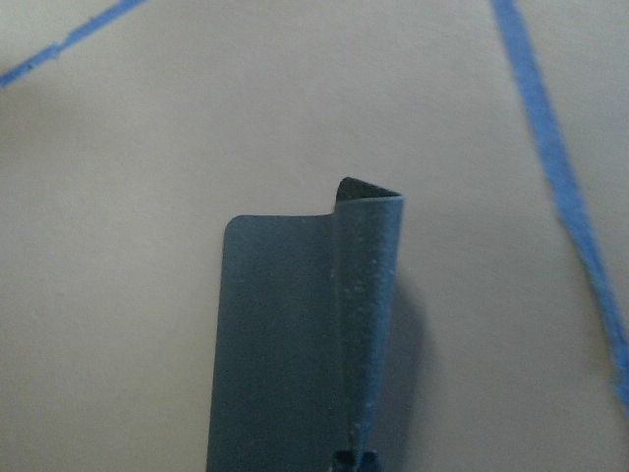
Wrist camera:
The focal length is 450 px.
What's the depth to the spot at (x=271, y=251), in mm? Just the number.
220
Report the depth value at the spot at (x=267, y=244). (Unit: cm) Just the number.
22.2
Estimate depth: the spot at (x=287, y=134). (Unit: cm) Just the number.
23.0
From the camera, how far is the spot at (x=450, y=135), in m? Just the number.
0.196
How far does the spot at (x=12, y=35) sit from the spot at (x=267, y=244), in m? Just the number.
0.272
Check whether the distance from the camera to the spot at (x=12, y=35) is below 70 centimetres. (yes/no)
Yes.
